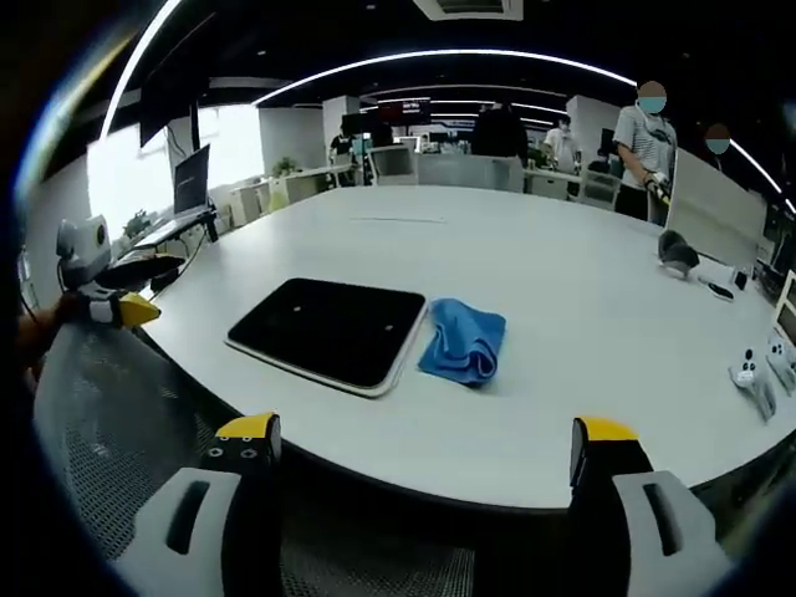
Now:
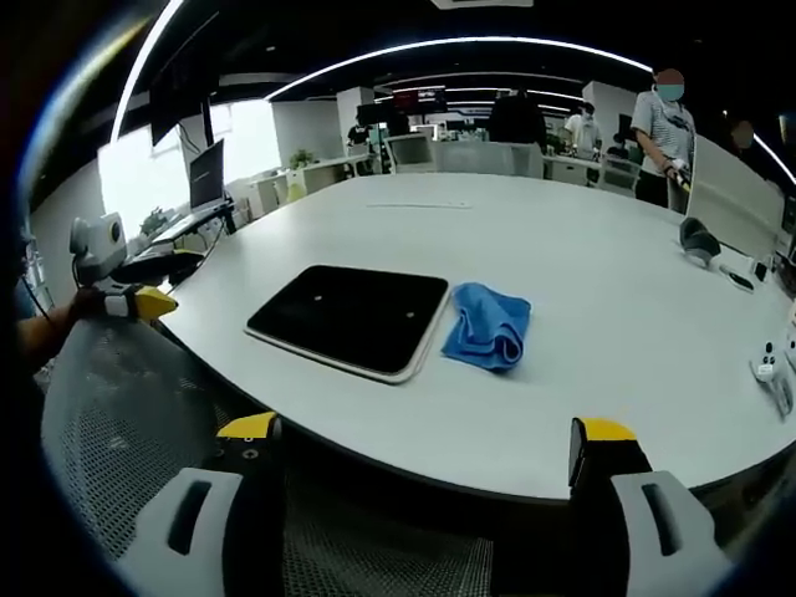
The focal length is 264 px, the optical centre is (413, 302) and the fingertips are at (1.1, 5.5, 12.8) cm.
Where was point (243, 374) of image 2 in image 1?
[224, 386]
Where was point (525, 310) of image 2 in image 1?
[500, 325]
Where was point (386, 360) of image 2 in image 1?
[363, 373]
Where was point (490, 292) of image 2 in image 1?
[466, 308]
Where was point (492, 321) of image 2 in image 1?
[468, 336]
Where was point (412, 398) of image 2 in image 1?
[388, 412]
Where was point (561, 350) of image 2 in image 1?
[536, 363]
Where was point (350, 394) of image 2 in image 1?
[328, 408]
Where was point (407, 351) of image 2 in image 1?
[384, 365]
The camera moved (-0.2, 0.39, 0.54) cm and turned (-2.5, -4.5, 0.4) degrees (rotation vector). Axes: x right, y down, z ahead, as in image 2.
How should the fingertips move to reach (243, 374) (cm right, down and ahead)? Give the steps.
Same point in image 1: (224, 386)
Lens distortion: too large to triangulate
Depth by eye ≈ 22.8 cm
Right of the camera ≈ -18.0 cm
Down from the camera ≈ 7.7 cm
Offset = (right, down, depth) - fingertips = (-18.0, 7.7, 22.8) - (1.1, 5.5, 12.8) = (-19.1, 2.2, 10.0) cm
Between the fingers? no
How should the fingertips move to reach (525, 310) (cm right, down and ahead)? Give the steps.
Same point in image 1: (500, 325)
Lens distortion: small
With the camera's turn undone = (500, 325) rotated by (2.5, 4.5, -0.4) degrees = (523, 313)
Disparity in y = 313 - 310 = 3 px, too small to triangulate
Depth by eye ≈ 25.3 cm
Right of the camera ≈ 11.5 cm
Down from the camera ≈ 0.8 cm
Offset = (right, down, depth) - fingertips = (11.5, 0.8, 25.3) - (1.1, 5.5, 12.8) = (10.4, -4.7, 12.5) cm
Between the fingers? no
